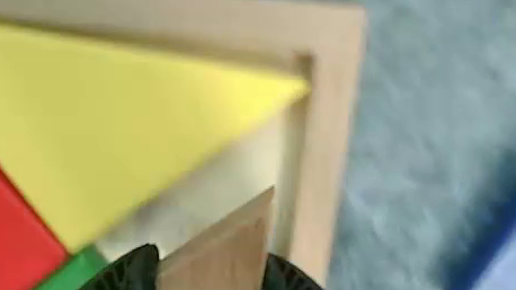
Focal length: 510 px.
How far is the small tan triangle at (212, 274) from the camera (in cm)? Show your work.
Real size: about 2.1 cm
Opposite edges: (159, 268), (260, 281)
Apparent size = sqrt((260 - 159)^2 + (281 - 268)^2) = 102 px
Distance = focal length * real size / apparent size = 510 * 2.1 / 102 = 10.5 cm
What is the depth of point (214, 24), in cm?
10.8
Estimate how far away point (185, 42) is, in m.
0.111
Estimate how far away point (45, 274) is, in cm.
12.4
